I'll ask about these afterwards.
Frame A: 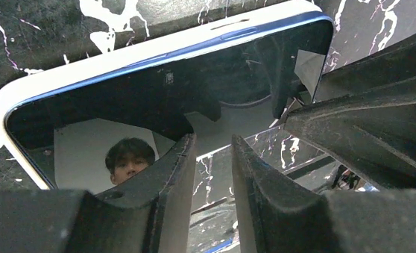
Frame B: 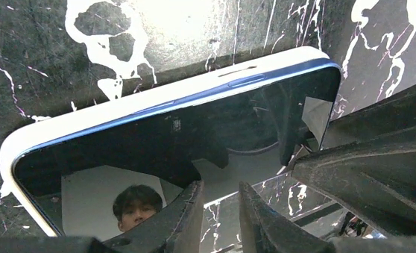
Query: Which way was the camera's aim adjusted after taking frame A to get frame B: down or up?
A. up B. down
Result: A
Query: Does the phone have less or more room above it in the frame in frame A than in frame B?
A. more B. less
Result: B
